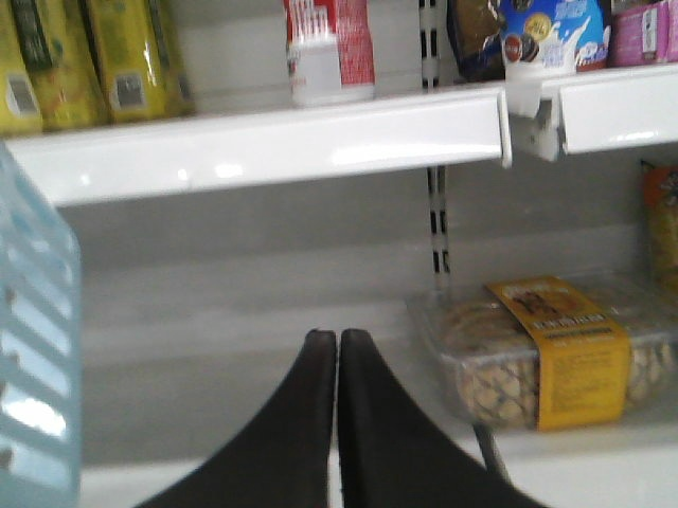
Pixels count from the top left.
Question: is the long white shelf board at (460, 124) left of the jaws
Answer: no

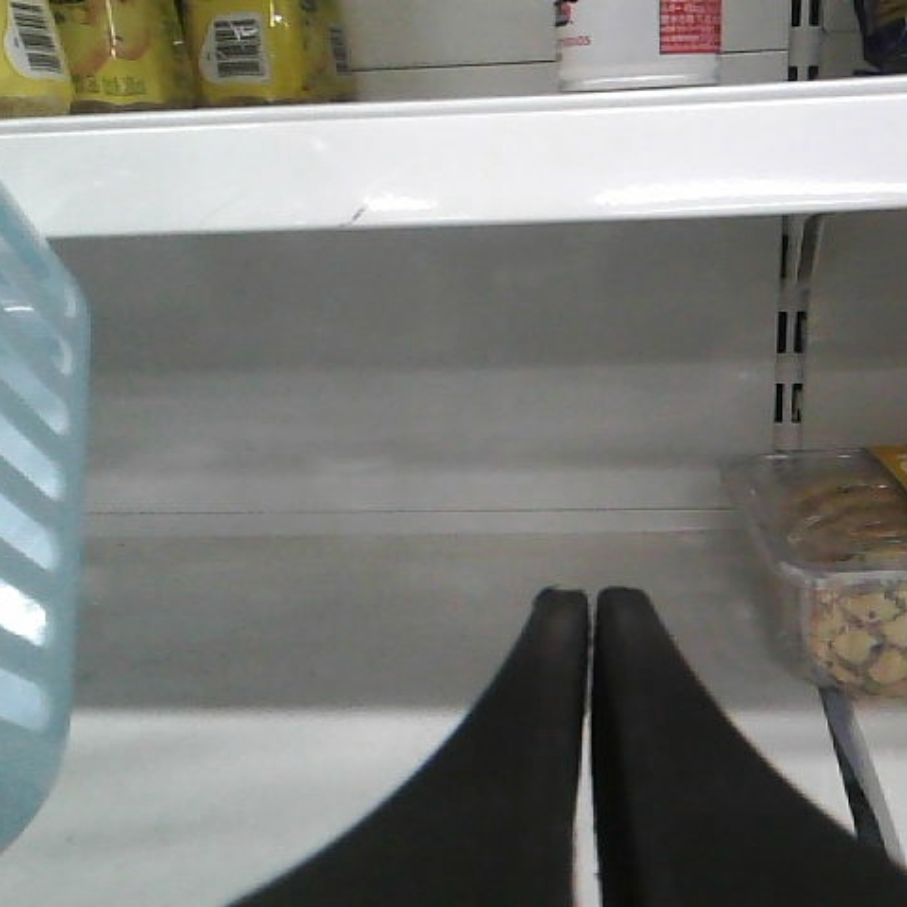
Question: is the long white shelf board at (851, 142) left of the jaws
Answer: no

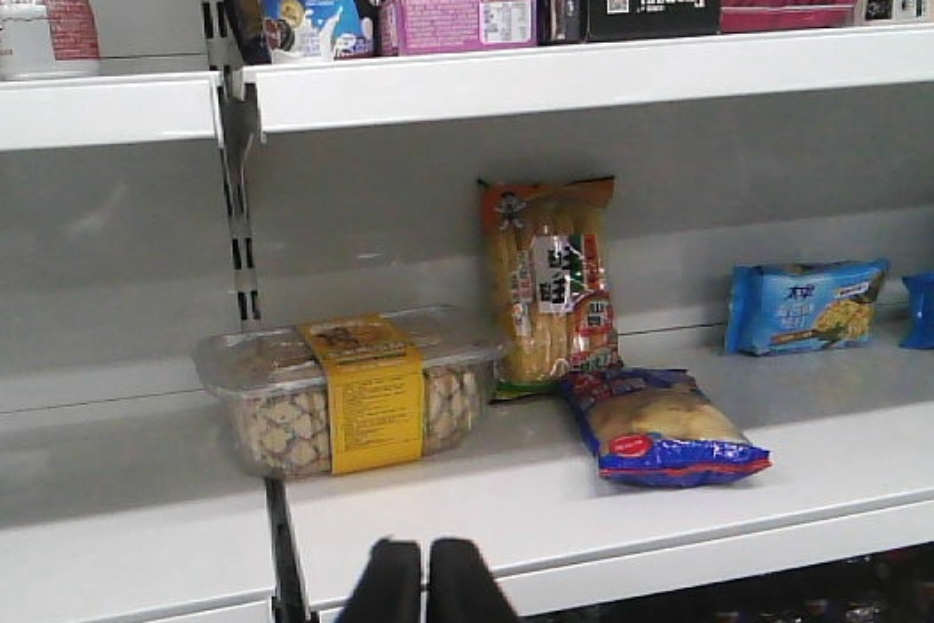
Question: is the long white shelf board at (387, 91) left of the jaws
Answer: yes

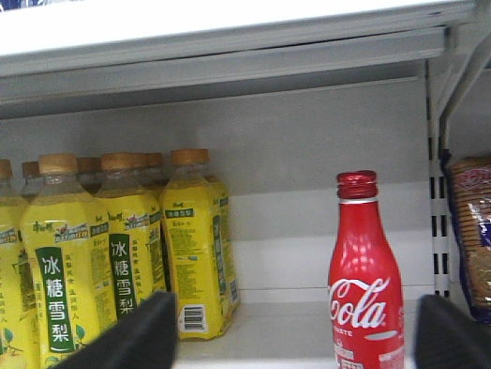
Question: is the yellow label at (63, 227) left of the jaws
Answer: yes

